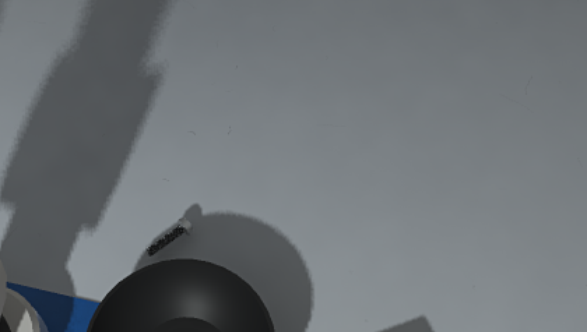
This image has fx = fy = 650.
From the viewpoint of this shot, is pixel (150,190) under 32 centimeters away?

no

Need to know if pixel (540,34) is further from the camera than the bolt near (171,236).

yes

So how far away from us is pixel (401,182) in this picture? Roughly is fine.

Approximately 56 centimeters.

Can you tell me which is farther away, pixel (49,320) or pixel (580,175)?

Farther: pixel (580,175)

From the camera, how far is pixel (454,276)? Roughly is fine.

Roughly 51 centimeters from the viewpoint.

